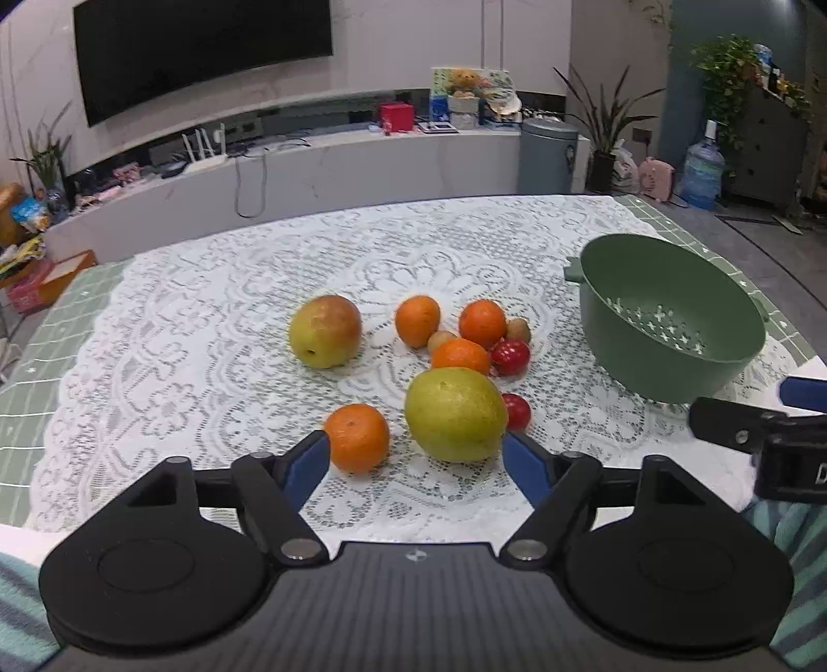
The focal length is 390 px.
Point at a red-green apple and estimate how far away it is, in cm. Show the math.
Position in the image: (325, 337)
Edge pixels: (288, 333), (362, 330)
Span in the image = √((362 - 288)² + (333 - 330)²) = 74 px
True span ≈ 6.3 cm
Distance from the camera = focal length · true span / span in the image = 390 · 6.3 / 74 = 33.2 cm
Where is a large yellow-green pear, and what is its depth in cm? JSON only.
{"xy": [456, 415], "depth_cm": 23.3}
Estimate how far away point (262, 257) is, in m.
0.498
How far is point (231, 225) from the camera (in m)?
1.515
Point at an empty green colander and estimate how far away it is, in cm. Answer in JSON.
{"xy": [665, 324], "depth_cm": 36.8}
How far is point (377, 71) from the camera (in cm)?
143.2
